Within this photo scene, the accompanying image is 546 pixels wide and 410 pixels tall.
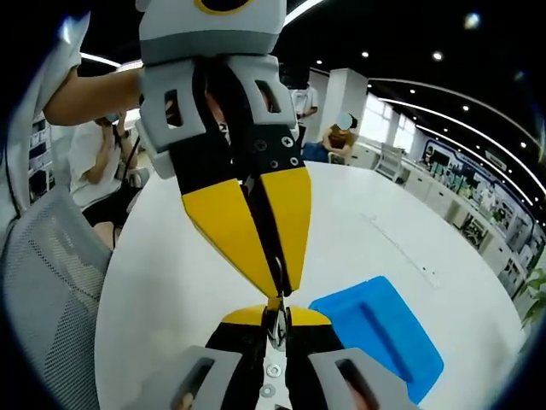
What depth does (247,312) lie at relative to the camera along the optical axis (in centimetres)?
8.7

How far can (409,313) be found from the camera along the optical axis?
0.506 ft

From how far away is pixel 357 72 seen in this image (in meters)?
2.895

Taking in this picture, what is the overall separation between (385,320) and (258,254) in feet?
0.764

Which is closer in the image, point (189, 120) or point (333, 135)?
point (189, 120)

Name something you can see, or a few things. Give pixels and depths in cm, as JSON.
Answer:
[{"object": "table", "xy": [170, 281], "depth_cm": 21.2}]

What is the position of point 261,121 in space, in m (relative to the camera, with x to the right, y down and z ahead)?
(-0.006, -0.043, 0.074)

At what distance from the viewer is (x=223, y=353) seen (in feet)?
0.170

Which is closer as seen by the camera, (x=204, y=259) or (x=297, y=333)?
(x=297, y=333)

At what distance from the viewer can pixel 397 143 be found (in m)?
4.433

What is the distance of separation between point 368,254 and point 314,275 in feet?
0.479

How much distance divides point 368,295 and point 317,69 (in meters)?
5.120

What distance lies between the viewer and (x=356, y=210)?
1.592 feet

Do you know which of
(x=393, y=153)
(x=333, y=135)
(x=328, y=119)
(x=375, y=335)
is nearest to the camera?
(x=375, y=335)

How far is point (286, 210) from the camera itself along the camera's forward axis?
73 mm

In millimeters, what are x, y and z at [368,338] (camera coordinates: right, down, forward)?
(124, 163, 175)

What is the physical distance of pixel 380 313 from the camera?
0.633 feet

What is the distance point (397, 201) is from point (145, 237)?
837 mm
